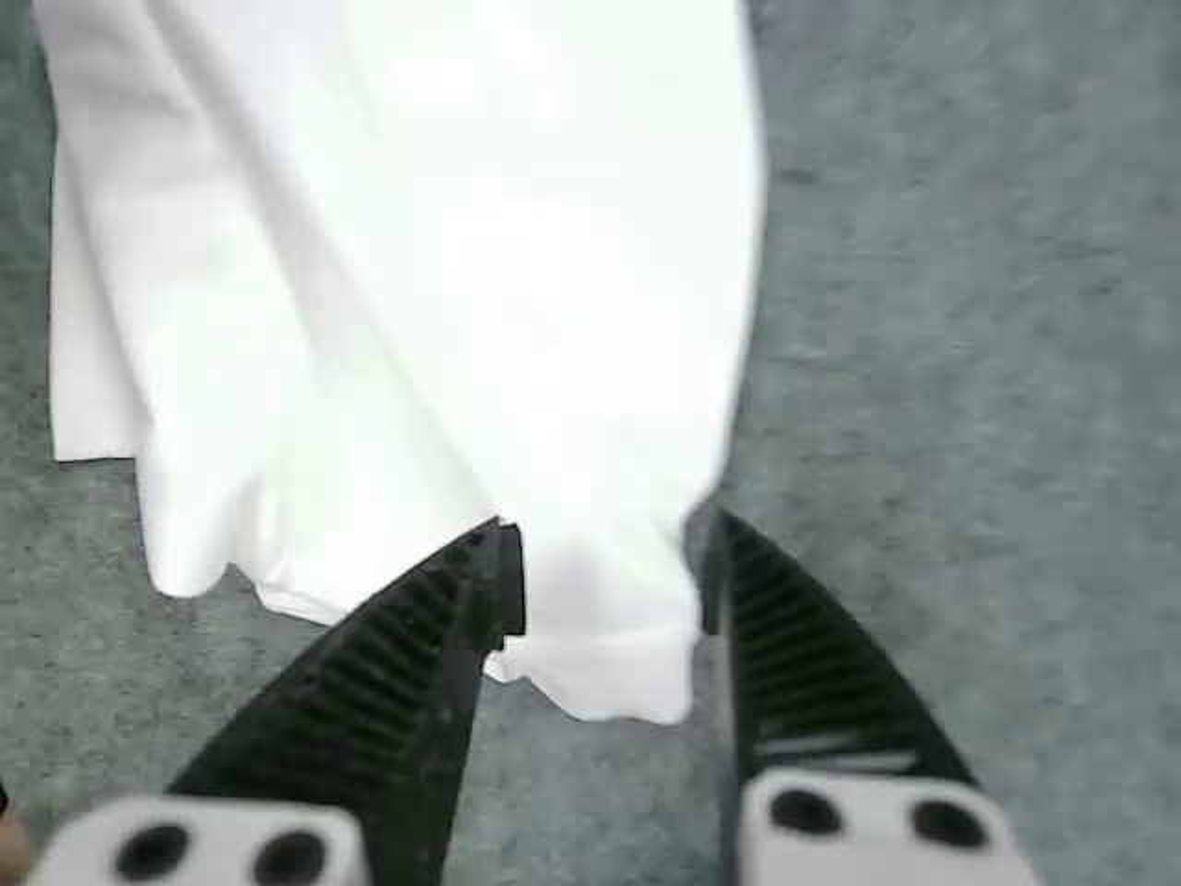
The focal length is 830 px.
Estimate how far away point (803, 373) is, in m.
0.222
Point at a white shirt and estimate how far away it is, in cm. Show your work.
Position in the image: (464, 277)
Edges: (50, 361), (742, 361)
Size in the image = 742 − 50 = 692 px
Real size ≈ 16.3 cm
Depth = focal length × real size / size in the image = 830 × 16.3 / 692 = 19.6 cm
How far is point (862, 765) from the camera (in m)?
0.082
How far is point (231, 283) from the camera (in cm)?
19.1
